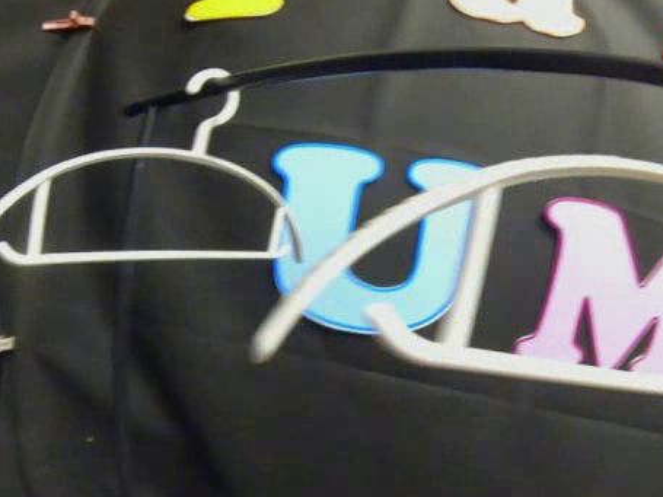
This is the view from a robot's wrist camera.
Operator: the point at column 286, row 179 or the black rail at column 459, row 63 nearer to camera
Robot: The black rail at column 459, row 63.
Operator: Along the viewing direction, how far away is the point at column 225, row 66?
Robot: About 72.8 centimeters.
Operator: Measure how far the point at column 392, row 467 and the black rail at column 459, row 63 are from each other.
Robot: About 65.1 centimeters.
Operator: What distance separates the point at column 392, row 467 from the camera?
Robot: About 64.7 centimeters.
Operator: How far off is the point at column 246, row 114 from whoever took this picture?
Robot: About 71.9 centimeters.
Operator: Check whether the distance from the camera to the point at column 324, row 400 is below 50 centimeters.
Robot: No.
